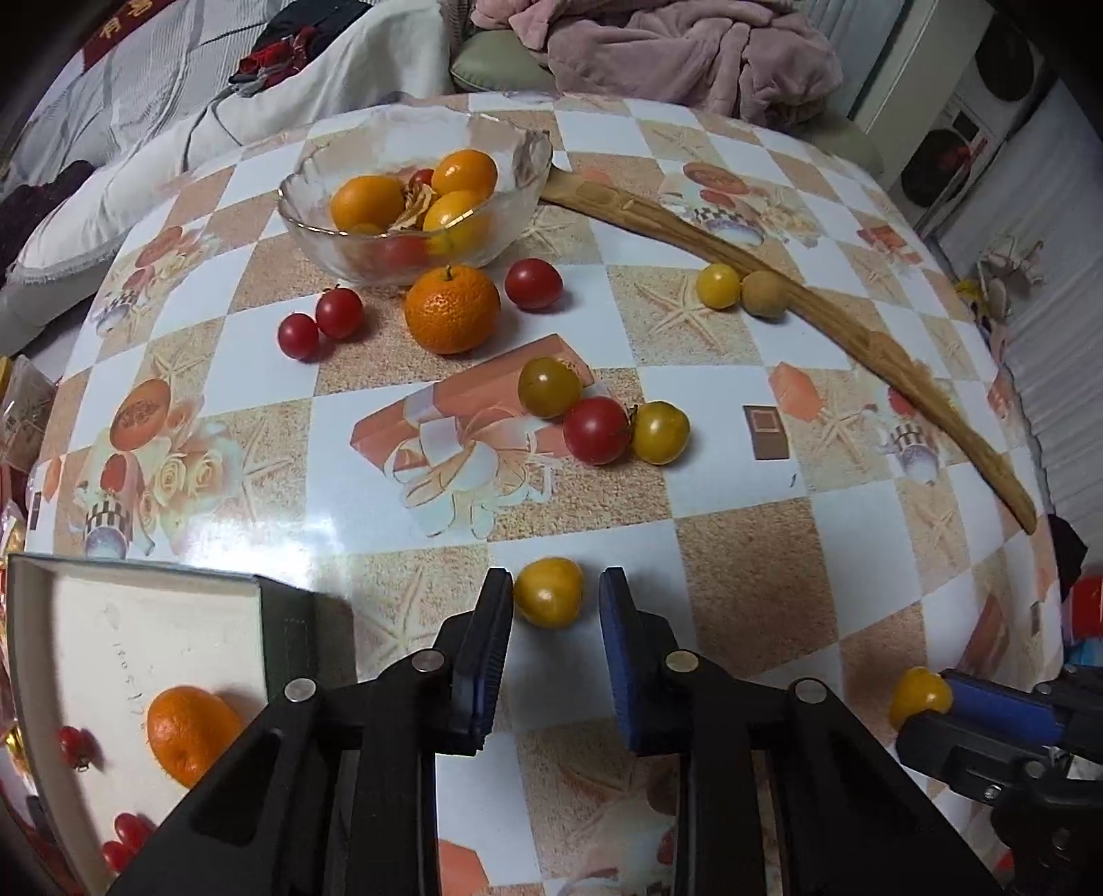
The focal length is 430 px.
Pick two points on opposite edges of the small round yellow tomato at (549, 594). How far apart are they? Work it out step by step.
Physical span ≈ 2.2 cm
Edges: (549, 557), (549, 628)
Apparent span = 628 - 557 = 71 px
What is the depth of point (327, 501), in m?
0.137
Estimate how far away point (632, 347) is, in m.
0.173
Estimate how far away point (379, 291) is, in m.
0.175
